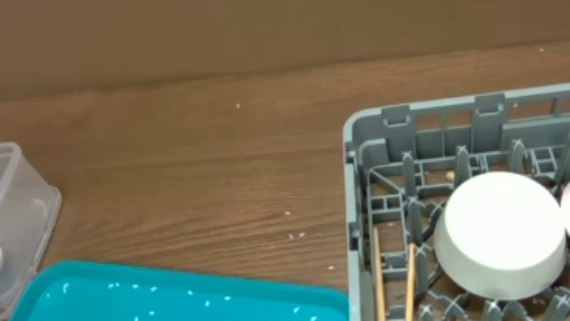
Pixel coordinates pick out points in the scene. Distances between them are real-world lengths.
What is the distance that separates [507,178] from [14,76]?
778 mm

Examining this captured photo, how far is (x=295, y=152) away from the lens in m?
0.652

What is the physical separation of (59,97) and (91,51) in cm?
12.7

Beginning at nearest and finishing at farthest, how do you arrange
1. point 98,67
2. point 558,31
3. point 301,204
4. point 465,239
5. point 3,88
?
point 465,239 → point 301,204 → point 558,31 → point 98,67 → point 3,88

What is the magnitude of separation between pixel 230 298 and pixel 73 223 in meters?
0.267

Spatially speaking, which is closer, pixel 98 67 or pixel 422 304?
pixel 422 304

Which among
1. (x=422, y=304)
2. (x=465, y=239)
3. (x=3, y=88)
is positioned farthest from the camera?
(x=3, y=88)

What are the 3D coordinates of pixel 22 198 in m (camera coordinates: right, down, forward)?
(-0.317, 0.047, 0.625)

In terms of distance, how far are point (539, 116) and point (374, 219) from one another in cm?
20.5

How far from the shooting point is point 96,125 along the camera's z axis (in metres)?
0.788

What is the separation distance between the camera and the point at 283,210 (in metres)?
0.602

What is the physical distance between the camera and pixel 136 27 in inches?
28.95

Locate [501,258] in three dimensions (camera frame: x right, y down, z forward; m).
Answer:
(0.180, 0.081, 0.401)

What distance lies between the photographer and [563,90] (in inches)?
18.90

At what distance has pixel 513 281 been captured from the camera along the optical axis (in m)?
0.403

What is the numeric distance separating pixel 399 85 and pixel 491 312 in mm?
358

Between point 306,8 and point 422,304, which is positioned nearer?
point 422,304

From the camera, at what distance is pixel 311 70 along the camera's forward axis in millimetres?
742

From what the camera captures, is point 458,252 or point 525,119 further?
point 525,119

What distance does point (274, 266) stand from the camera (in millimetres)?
558

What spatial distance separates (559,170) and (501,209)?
0.423 ft

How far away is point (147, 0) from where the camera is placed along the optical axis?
0.696 metres

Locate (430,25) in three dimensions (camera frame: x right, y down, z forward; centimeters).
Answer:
(19.5, -18.0, 66.5)
